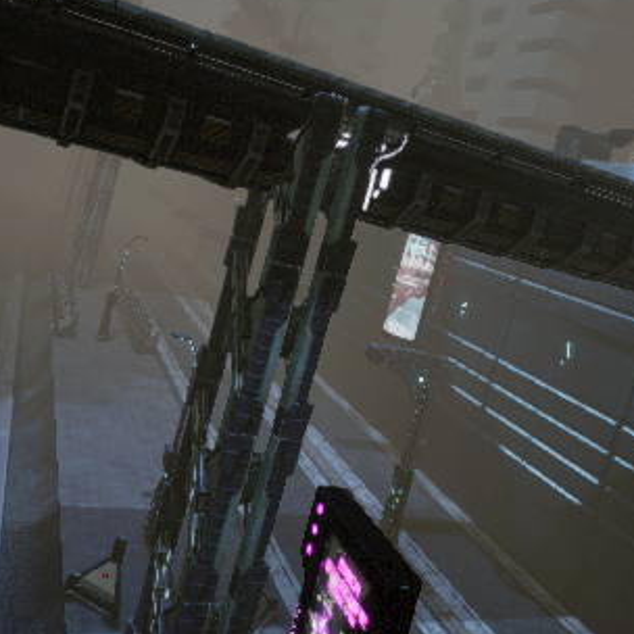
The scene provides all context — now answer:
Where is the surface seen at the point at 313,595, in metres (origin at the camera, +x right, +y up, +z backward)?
(-0.02, -3.93, -10.63)

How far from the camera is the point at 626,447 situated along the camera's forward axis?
810 inches

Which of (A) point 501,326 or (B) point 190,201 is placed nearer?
(A) point 501,326

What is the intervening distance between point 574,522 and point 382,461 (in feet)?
30.3

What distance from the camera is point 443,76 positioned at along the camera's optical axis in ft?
190

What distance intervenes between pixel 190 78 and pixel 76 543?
13.7 meters

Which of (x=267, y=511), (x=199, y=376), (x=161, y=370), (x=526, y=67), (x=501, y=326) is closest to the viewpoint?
(x=267, y=511)

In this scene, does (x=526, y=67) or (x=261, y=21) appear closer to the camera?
(x=526, y=67)

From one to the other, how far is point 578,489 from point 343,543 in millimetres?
14573

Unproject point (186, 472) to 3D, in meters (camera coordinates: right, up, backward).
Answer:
(-2.67, -3.05, -14.67)

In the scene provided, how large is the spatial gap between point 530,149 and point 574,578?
52.7 ft

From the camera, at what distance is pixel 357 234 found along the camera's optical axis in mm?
37897

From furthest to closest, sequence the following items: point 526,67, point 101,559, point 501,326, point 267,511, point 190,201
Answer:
point 190,201 → point 526,67 → point 501,326 → point 101,559 → point 267,511

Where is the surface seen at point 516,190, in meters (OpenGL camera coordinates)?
(3.76, 2.43, -12.23)

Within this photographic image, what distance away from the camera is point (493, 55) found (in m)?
52.2

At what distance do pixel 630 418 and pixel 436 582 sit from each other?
301 inches

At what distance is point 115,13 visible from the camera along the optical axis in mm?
8956

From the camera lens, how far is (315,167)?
11079mm

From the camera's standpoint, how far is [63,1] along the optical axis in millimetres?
9059

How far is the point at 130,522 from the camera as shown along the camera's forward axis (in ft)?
66.3

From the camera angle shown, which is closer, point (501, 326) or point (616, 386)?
point (616, 386)

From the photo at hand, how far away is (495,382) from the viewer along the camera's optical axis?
2638 cm

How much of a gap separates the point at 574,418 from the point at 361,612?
15.2m
